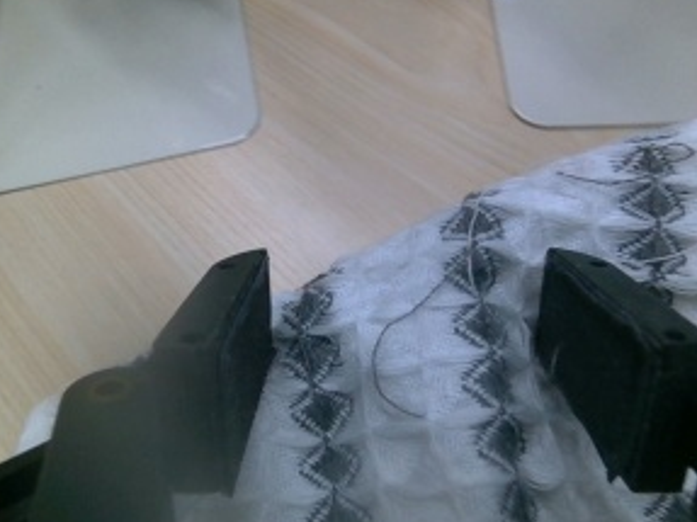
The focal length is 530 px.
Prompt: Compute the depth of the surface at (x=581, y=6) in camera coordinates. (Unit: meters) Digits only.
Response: 0.171

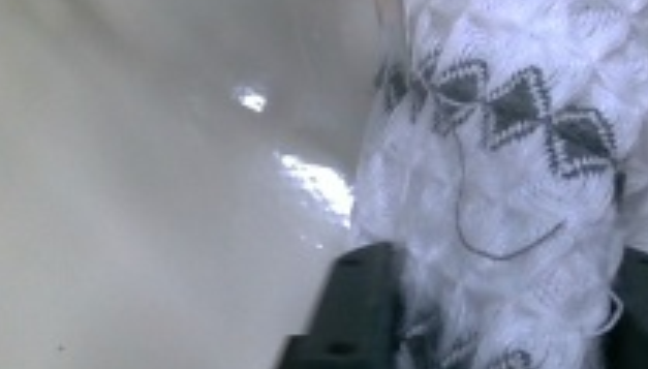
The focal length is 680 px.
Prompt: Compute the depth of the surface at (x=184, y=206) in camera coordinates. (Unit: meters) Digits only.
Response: 0.138

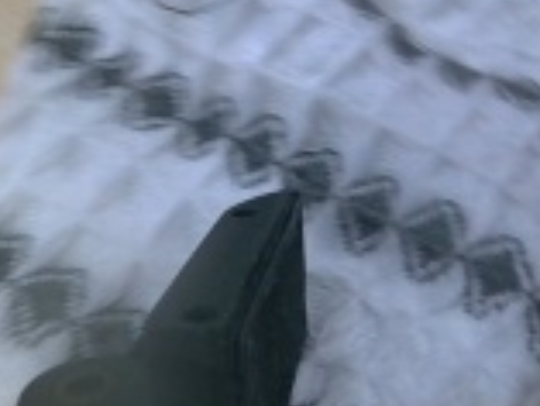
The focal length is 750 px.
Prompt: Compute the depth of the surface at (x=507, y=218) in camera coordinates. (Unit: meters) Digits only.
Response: 0.106

